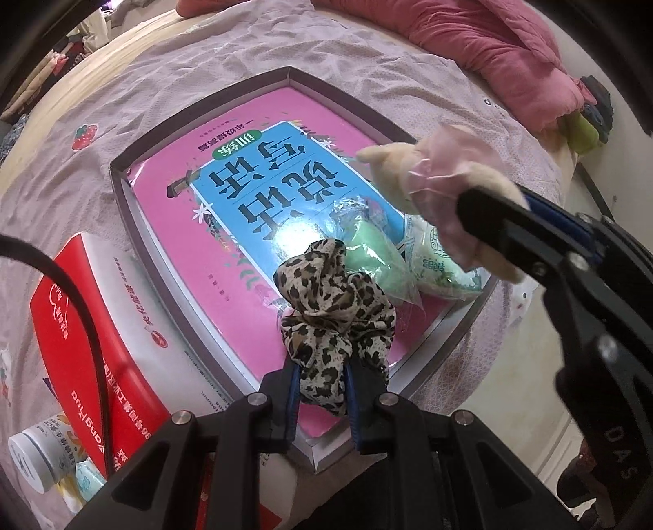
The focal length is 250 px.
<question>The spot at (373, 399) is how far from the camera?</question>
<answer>8.0 cm.</answer>
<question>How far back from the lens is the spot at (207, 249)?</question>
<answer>16.8 cm.</answer>
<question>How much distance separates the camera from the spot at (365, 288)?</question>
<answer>11.0 cm.</answer>
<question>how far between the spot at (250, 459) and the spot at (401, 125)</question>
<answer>28.9 cm.</answer>
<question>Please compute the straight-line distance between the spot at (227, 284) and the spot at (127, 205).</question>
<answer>11.9 cm.</answer>
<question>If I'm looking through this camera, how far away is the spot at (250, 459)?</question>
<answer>5.3 cm.</answer>
